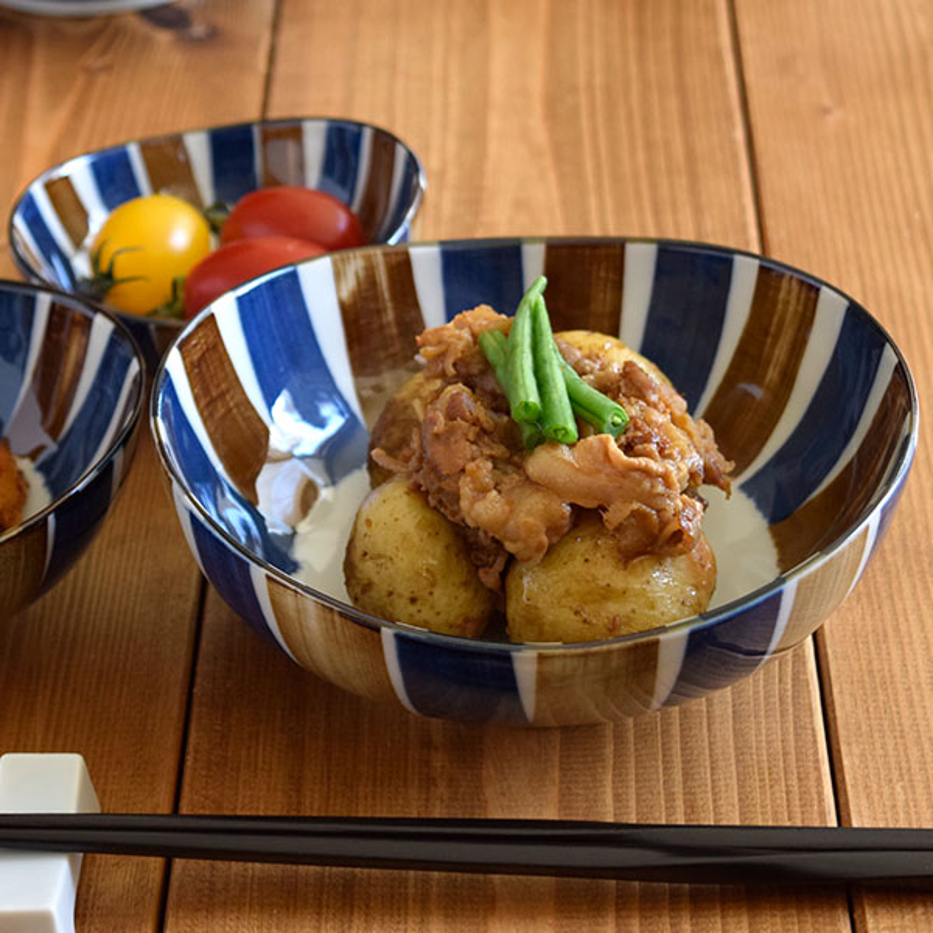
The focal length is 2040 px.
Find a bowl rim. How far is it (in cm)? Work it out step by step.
Pixel: (591, 646)
Edge pixels: (162, 465), (915, 447)
Span in pixels = sqrt((915 - 162)^2 + (465 - 447)^2) = 753 px
True span ≈ 13.7 cm
Distance = focal length * true span / span in pixels = 2040 * 13.7 / 753 = 37.1 cm
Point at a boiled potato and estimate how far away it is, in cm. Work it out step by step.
Pixel: (604, 588)
Edge pixels: (506, 599), (714, 576)
Span in pixels = sqrt((714 - 506)^2 + (599 - 576)^2) = 209 px
True span ≈ 4.1 cm
Distance = focal length * true span / span in pixels = 2040 * 4.1 / 209 = 40.0 cm
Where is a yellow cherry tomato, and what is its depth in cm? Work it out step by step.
Pixel: (146, 251)
Edge pixels: (104, 300), (190, 204)
Span in pixels = sqrt((190 - 104)^2 + (300 - 204)^2) = 129 px
True span ≈ 3.5 cm
Distance = focal length * true span / span in pixels = 2040 * 3.5 / 129 = 55.3 cm
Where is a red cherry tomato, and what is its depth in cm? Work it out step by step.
Pixel: (294, 218)
Edge pixels: (230, 212), (359, 223)
Span in pixels = sqrt((359 - 230)^2 + (223 - 212)^2) = 129 px
True span ≈ 3.5 cm
Distance = focal length * true span / span in pixels = 2040 * 3.5 / 129 = 55.3 cm
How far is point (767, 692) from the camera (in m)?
0.425
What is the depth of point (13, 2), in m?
0.704
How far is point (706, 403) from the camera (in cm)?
46.7
